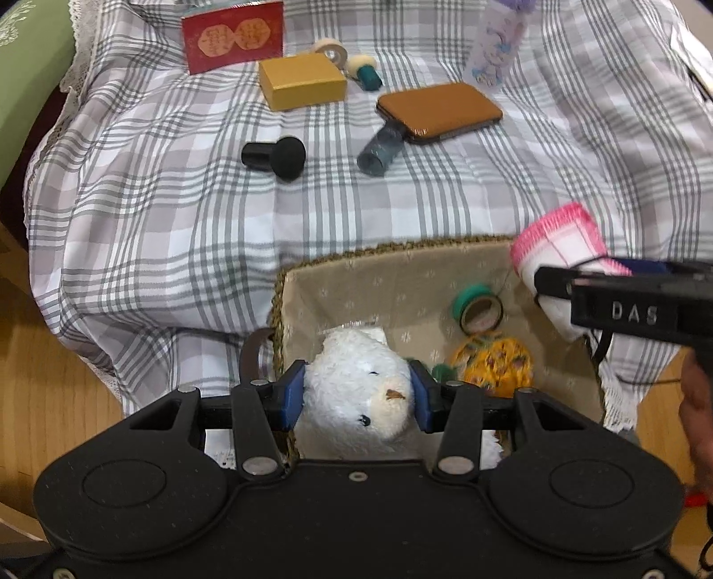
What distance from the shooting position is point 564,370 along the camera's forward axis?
24.0 cm

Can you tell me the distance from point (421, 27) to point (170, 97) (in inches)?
14.94

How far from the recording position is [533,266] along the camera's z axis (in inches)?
7.54

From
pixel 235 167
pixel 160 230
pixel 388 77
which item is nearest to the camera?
pixel 160 230

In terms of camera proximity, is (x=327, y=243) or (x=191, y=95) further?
(x=191, y=95)

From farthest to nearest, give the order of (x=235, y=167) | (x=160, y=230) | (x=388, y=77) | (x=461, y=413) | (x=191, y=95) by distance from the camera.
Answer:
(x=388, y=77), (x=191, y=95), (x=235, y=167), (x=160, y=230), (x=461, y=413)

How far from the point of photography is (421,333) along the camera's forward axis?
0.319 m

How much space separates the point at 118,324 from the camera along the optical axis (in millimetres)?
242

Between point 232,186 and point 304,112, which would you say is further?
point 304,112

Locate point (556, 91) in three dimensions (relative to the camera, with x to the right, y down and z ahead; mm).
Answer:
(295, -299, 365)

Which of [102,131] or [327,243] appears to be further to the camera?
[102,131]

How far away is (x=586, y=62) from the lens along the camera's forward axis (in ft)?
1.029

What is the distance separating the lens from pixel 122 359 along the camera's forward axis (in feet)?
0.806

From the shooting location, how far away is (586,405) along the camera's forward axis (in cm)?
20.9

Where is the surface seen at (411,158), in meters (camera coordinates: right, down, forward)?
(0.051, -0.128, 0.302)

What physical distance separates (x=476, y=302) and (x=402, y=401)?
204 mm

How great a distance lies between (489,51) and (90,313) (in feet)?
1.803

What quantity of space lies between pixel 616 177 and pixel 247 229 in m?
0.443

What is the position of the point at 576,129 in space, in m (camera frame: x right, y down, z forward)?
(0.308, -0.229, 0.358)

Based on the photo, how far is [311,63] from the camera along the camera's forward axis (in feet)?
1.077

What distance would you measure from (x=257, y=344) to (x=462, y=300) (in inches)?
7.62

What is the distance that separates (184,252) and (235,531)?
0.241m

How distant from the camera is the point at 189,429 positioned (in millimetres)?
70
